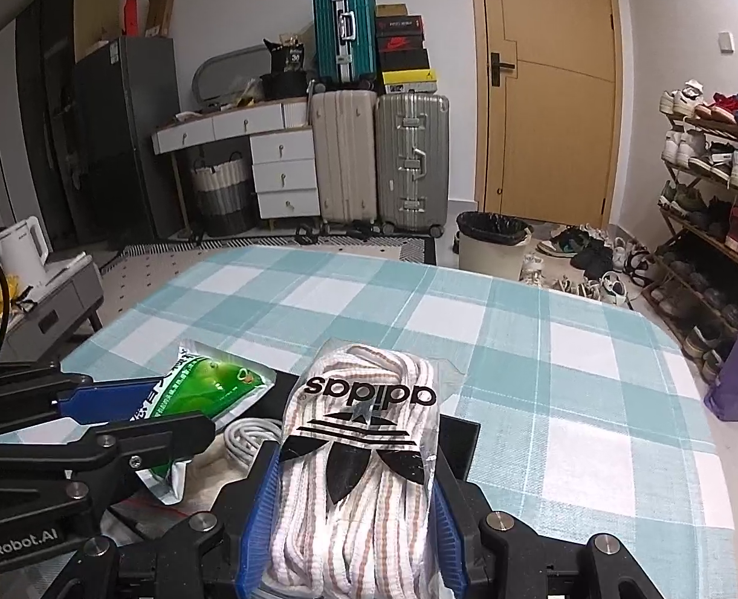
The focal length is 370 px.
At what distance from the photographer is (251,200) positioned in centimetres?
206.1

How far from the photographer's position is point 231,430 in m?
0.145

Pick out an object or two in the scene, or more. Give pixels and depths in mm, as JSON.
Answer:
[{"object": "sachet", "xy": [207, 389], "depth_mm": 149}]

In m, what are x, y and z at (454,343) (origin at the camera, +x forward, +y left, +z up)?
(0.347, -0.082, -0.040)

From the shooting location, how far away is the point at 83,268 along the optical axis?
93.2 cm

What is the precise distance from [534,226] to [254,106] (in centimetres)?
174.2

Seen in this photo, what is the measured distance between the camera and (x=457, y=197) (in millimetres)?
2268

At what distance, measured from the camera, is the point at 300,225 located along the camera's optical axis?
1856mm

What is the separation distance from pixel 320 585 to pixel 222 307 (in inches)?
15.31

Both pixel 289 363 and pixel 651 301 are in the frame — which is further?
pixel 651 301

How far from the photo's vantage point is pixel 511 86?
183.6cm

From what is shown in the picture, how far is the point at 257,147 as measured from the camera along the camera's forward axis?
1800 mm

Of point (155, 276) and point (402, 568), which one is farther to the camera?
point (155, 276)

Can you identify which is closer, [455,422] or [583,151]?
[455,422]

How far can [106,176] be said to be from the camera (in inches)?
75.06

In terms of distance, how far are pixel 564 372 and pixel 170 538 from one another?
1.094ft

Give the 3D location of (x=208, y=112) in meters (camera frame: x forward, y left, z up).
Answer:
(1.776, 0.872, 1.101)

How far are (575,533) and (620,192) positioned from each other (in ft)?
8.310
